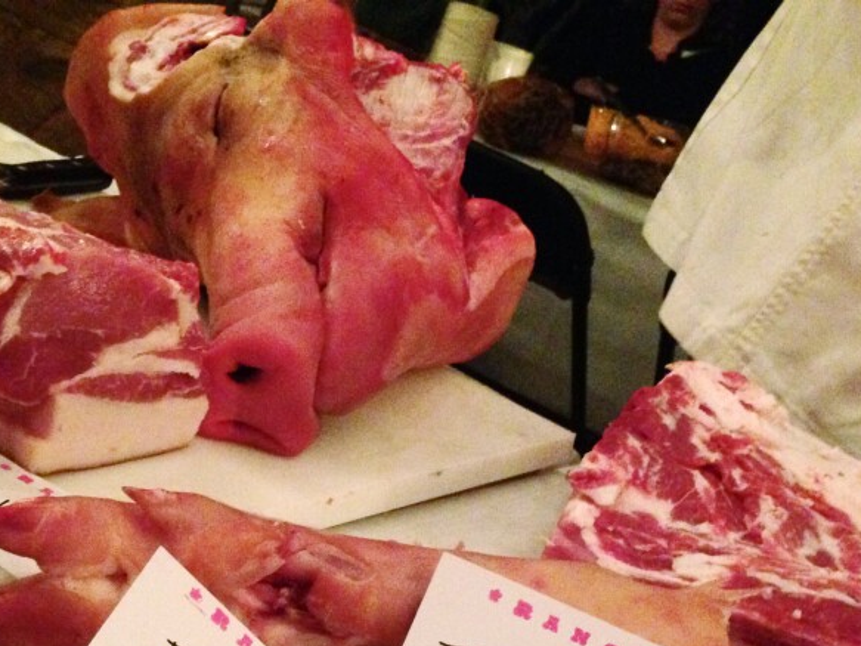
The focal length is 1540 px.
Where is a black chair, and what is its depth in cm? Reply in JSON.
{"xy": [548, 265], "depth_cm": 108.6}
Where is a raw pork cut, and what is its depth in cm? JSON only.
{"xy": [290, 584], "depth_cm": 57.5}
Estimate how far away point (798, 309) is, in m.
0.916
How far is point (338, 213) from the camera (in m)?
0.757
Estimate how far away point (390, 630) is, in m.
0.579
